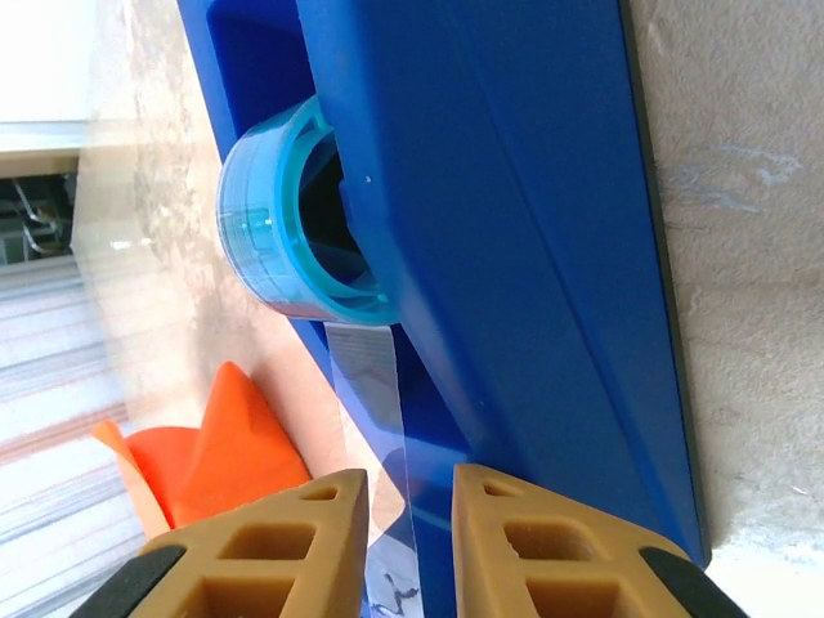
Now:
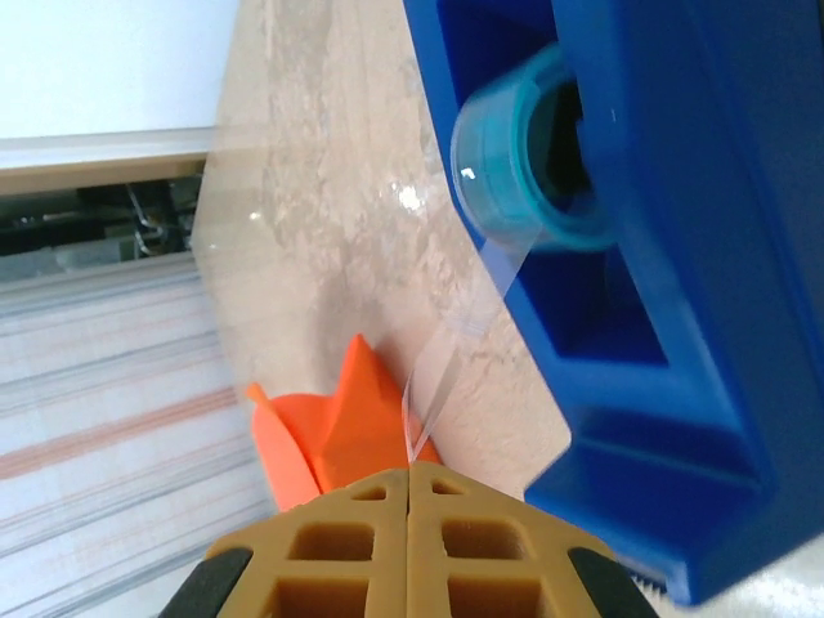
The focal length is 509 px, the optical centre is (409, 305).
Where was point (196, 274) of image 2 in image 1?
[79, 281]
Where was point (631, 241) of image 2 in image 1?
[410, 321]
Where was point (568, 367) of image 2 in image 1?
[389, 436]
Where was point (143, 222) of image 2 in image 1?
[32, 216]
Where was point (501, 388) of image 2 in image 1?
hidden
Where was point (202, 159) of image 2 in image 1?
[75, 155]
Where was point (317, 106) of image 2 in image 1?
[180, 109]
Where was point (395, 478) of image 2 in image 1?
on the gripper
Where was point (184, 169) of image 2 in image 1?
[61, 165]
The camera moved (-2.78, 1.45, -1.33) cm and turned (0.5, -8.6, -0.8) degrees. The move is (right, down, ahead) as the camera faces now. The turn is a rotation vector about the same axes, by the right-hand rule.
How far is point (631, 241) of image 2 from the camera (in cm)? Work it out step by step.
Same point in image 1: (410, 321)
Lens distortion: small
Without the rotation = (410, 321) rotated by (-0.5, 8.6, 0.8) degrees = (487, 326)
Disparity in x = 487 − 631 = -144 px
Pixels from centre = 487 − 409 = 78 px
Depth = (focal length × move right − pixels from centre × move ahead) ÷ disparity = (509 × (-2.78) − 78 × (-1.33)) ÷ (-144) = (-1415.02 − (-103.74)) ÷ (-144) = -1311.28 ÷ (-144) = 9.1 cm
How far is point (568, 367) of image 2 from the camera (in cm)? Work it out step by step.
Same point in image 1: (389, 436)
Lens distortion: small
Without the rotation = (389, 436) rotated by (-0.5, 8.6, 0.8) degrees = (464, 442)
Disparity in x = 464 − 568 = -104 px
Pixels from centre = 464 − 409 = 55 px
Depth = (focal length × move right − pixels from centre × move ahead) ÷ disparity = (509 × (-2.78) − 55 × (-1.33)) ÷ (-104) = (-1415.02 − (-73.15)) ÷ (-104) = -1341.87 ÷ (-104) = 12.9 cm
